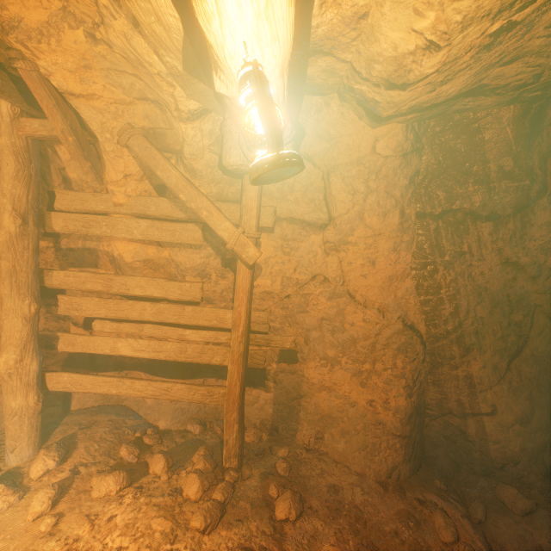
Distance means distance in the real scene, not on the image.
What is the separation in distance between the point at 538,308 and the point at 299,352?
323 cm

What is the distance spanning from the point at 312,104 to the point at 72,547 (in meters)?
4.95

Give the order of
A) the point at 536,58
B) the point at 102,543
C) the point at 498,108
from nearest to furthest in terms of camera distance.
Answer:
the point at 536,58 < the point at 102,543 < the point at 498,108

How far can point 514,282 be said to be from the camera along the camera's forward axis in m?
3.53

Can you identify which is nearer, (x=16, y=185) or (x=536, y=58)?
(x=536, y=58)

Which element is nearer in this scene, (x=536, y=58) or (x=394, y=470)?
(x=536, y=58)

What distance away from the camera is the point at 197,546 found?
8.26ft

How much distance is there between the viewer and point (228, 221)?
2889 mm

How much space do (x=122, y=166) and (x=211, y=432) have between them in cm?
390

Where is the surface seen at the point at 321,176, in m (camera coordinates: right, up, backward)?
(0.58, 1.25, -3.47)

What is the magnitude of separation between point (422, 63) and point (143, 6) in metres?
1.87

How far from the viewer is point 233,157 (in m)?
2.64

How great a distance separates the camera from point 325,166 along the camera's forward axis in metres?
3.44

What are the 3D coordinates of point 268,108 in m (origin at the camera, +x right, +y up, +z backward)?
(-0.03, 0.60, -0.99)

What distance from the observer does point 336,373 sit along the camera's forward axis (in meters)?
3.83

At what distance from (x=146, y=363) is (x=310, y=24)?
4504 mm

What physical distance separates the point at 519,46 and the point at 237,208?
8.96ft

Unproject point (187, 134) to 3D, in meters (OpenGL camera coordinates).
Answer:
(-0.90, 1.44, -2.81)

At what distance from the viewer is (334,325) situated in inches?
150

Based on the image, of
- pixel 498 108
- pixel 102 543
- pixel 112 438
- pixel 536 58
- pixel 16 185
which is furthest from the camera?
pixel 112 438

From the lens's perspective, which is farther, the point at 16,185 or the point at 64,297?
the point at 64,297

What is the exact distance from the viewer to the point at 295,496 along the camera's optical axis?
3.06 metres

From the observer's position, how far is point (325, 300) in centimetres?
376
